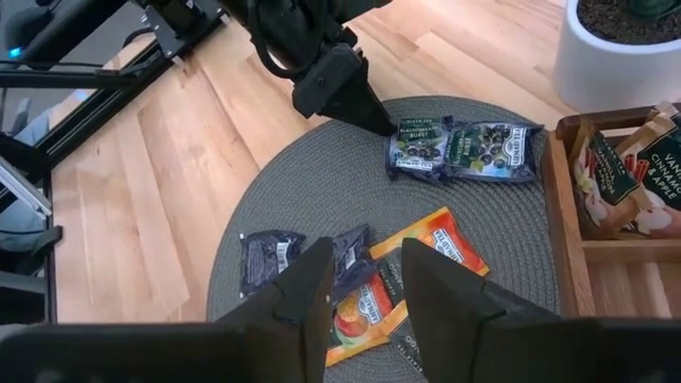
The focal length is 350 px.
fingertips → the wooden tray at pixel column 611, row 202:
7 inches
